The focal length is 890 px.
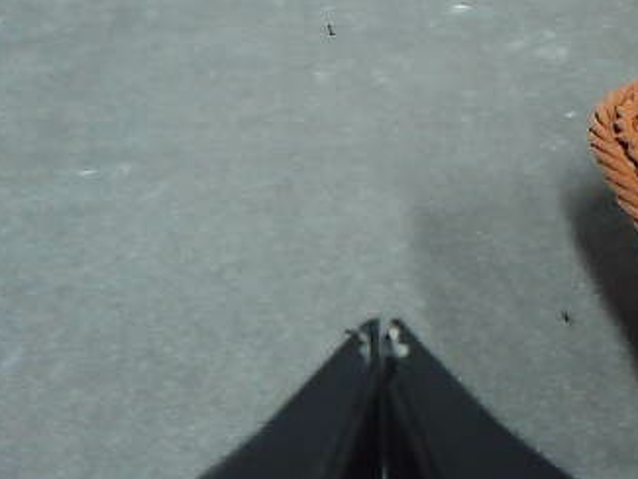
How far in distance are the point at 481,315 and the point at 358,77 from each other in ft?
0.619

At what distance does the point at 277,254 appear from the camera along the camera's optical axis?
34.8cm

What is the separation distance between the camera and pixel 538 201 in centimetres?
35.5

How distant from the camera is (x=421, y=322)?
1.009ft

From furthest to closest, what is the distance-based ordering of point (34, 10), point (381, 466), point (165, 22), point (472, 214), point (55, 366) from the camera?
point (34, 10), point (165, 22), point (472, 214), point (55, 366), point (381, 466)

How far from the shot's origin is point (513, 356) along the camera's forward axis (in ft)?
0.953

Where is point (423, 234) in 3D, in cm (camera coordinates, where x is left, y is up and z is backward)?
(-4.1, 0.2, -34.6)

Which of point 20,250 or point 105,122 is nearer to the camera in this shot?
point 20,250

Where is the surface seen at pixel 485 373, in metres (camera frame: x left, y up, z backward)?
(-0.053, -0.043, -0.286)

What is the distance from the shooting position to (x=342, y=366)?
0.115 meters

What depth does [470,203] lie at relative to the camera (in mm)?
359

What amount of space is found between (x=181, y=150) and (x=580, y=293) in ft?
0.652

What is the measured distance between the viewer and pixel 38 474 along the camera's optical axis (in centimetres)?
27.8

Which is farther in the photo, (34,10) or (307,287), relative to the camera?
(34,10)

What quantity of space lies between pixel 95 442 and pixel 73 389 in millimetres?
26

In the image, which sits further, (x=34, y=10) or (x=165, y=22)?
(x=34, y=10)

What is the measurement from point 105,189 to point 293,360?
0.470ft

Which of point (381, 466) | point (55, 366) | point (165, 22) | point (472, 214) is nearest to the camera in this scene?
point (381, 466)

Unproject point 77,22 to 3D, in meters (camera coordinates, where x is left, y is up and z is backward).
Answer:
(0.148, 0.134, -0.553)

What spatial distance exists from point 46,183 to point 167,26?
6.47 inches

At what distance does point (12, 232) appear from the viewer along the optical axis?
0.380 meters

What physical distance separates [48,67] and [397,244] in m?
0.261

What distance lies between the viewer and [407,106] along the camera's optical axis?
0.426m
